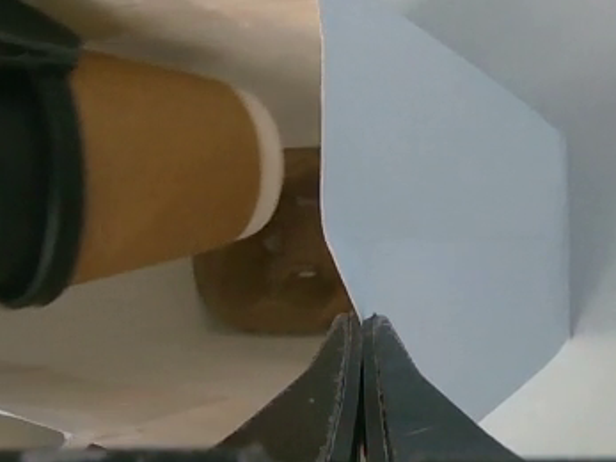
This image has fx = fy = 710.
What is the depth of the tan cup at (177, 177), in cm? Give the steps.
Actual size ~ 6.1 cm
Edges: (177, 71), (177, 256)
Size in the image = 256 - 71 = 185 px
Distance from the camera = focal length * actual size / size in the image = 710 * 6.1 / 185 = 23.4 cm
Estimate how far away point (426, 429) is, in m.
0.09
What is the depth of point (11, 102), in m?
0.19
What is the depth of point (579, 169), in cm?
38.0
